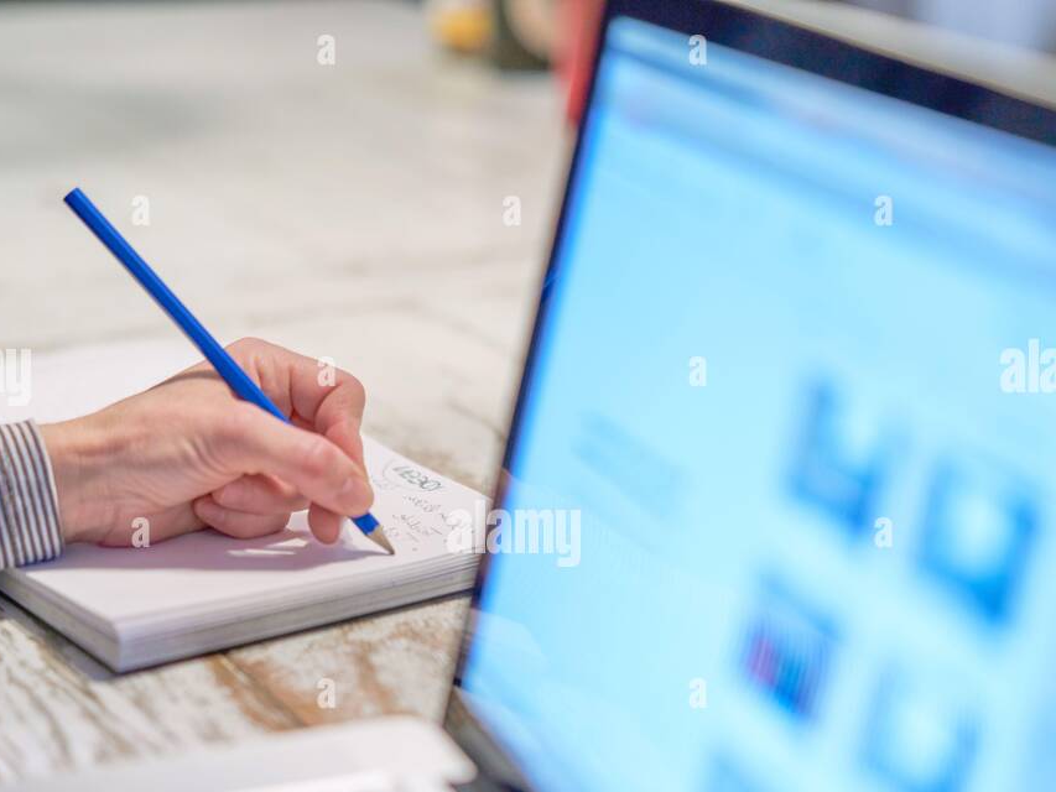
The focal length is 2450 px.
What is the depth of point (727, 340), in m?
0.648
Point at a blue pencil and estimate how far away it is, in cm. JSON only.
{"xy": [191, 328], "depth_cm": 81.8}
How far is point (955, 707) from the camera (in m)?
0.564
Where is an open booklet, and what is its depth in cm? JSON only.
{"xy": [180, 568], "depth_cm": 79.1}
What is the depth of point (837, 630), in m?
0.596
